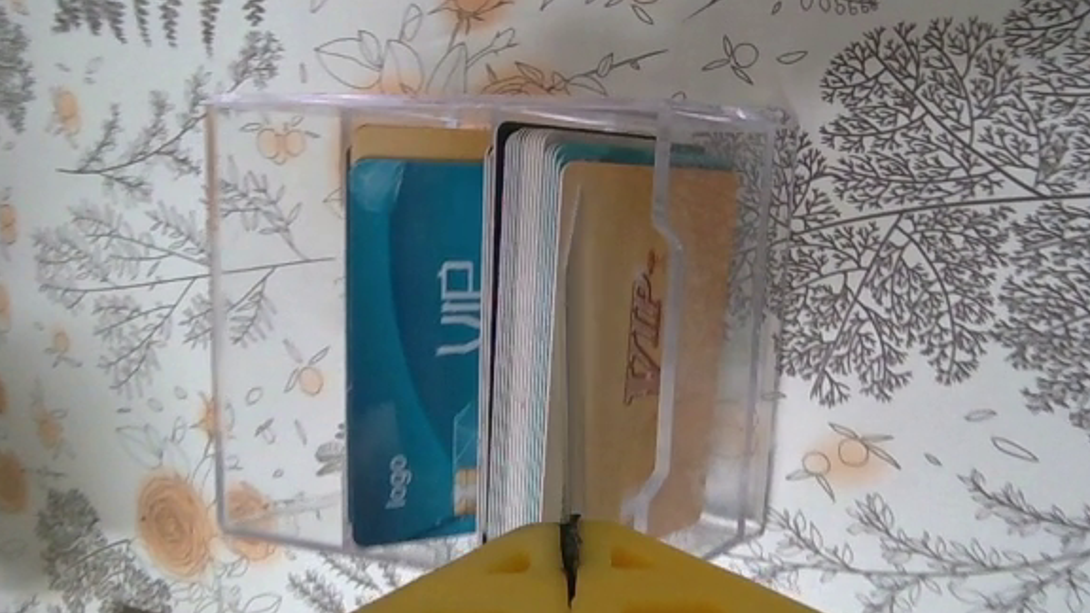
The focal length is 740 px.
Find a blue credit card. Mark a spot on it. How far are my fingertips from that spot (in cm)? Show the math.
Where the fingertips would meet: at (569, 560), depth: about 9.3 cm
Blue credit card: at (413, 209), depth: about 15.5 cm
Ahead = object depth - fingertip depth = 15.5 - 9.3 = 6.2 cm
Right of the fingertips: about -3.2 cm
Down from the fingertips: about -5.0 cm
Straight-line distance = sqrt(ahead^2 + right^2 + down^2) = sqrt(6.2^2 + (-3.2)^2 + (-5.0)^2) = 8.6 cm
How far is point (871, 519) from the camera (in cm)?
17.4
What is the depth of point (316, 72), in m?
0.227
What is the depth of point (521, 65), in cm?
19.9
